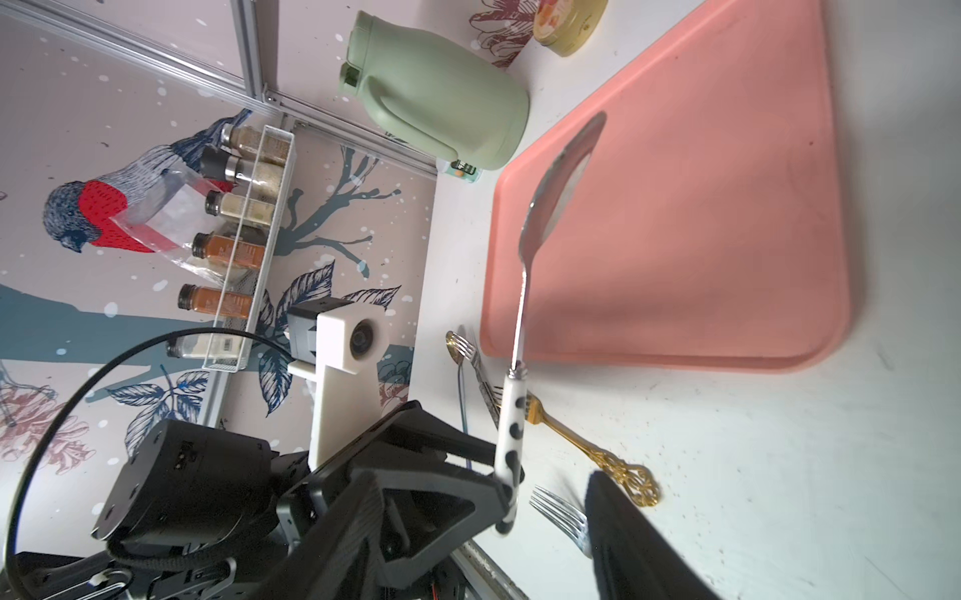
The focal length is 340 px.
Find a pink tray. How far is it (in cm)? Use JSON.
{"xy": [692, 261], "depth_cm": 25.1}
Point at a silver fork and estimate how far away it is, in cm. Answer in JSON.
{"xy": [562, 513], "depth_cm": 31.7}
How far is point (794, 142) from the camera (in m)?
0.210
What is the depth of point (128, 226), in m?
0.565
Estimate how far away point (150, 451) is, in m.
0.173
